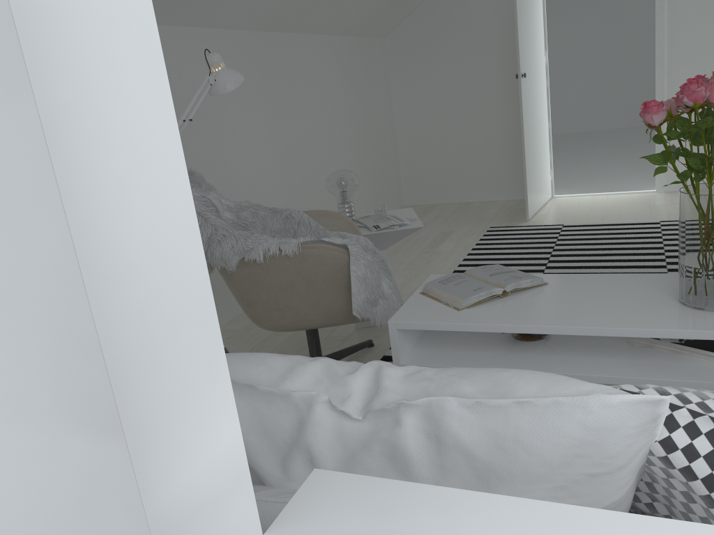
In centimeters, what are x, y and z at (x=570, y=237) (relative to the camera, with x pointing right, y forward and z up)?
(149, 433, 21)

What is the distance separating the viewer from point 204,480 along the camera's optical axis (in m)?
0.34

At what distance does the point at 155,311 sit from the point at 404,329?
1.54 m

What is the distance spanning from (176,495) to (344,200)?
2967 millimetres

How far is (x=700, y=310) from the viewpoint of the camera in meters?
1.61

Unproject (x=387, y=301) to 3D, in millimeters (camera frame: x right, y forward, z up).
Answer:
(115, 2340, -128)

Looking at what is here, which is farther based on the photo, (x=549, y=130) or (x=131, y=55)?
(x=549, y=130)

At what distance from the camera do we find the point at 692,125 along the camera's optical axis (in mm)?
1525

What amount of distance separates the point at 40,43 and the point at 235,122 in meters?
3.56

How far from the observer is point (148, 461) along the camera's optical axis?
299mm

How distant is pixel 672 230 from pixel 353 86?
2720mm

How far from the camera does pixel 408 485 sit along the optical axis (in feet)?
1.37

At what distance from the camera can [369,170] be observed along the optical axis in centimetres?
551

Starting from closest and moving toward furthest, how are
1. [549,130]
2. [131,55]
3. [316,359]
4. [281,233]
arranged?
[131,55]
[316,359]
[281,233]
[549,130]

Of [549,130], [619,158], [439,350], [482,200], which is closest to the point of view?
[439,350]

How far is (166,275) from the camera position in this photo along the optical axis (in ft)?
1.02

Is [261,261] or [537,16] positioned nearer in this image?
[261,261]

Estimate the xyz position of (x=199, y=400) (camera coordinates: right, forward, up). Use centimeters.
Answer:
(-8, 33, -7)

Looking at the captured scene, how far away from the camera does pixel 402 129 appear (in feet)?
20.0

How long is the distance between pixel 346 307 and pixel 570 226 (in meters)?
2.82

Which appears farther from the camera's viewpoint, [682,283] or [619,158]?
[619,158]

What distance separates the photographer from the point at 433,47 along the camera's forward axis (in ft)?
18.8

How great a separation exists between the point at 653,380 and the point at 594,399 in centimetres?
119
